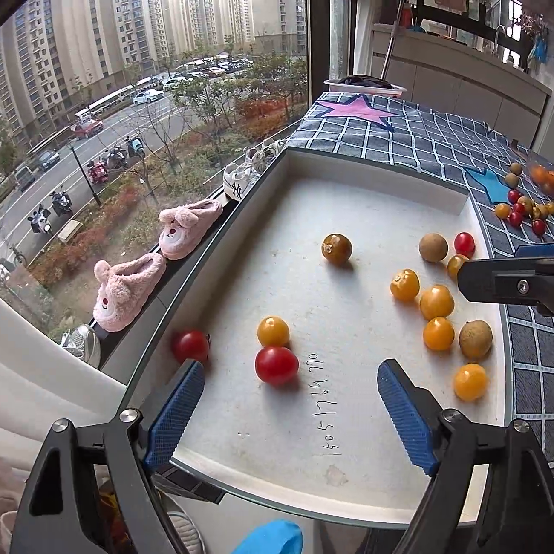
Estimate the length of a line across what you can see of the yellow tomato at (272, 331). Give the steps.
Physical size ≈ 1.9 cm
Edge pixels: (257, 331), (289, 331)
Apparent size = 289 − 257 = 32 px
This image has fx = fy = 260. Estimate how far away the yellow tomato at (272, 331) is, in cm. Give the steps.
Depth = focal length × physical size / apparent size = 260 × 1.9 / 32 = 15.4 cm
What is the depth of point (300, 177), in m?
0.273
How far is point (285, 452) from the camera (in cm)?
12.5
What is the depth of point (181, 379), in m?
0.091
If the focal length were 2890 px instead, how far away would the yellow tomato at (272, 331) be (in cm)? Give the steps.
Depth = focal length × physical size / apparent size = 2890 × 1.9 / 32 = 171.6 cm
